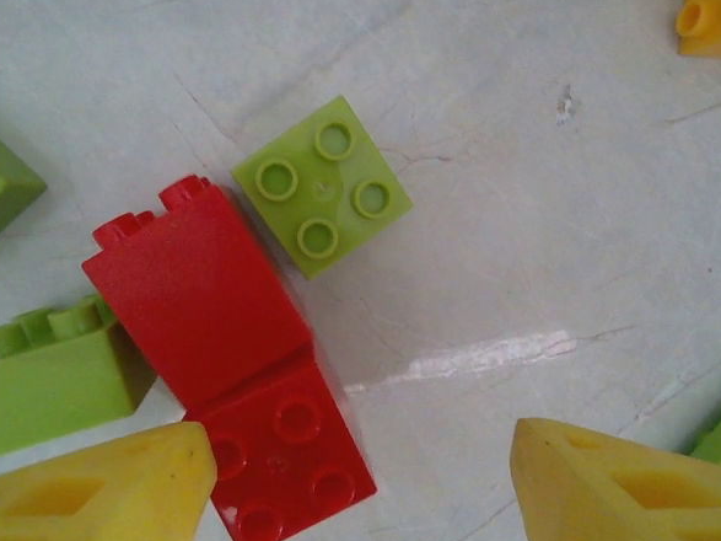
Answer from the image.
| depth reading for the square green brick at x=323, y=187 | 11.1 centimetres. |
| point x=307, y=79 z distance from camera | 12.6 centimetres. |
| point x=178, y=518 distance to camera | 8.2 centimetres. |
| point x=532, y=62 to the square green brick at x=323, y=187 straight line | 7.4 centimetres. |
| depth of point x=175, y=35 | 11.8 centimetres. |
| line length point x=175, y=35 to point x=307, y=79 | 3.5 centimetres. |
